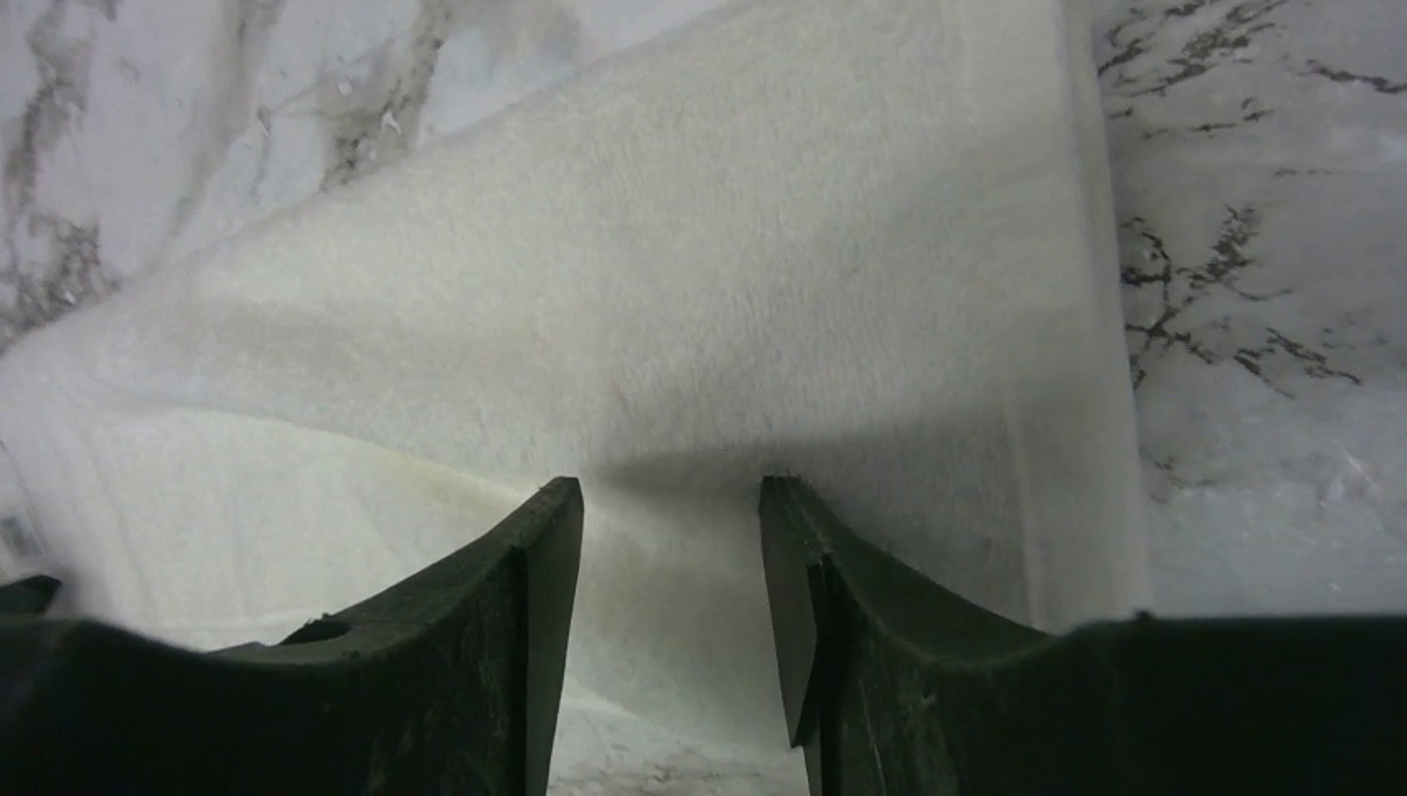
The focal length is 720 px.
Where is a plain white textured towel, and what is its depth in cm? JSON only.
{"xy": [745, 269], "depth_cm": 13.9}
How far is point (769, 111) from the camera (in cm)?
13.1
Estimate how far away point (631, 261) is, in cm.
15.2
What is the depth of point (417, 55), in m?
0.18
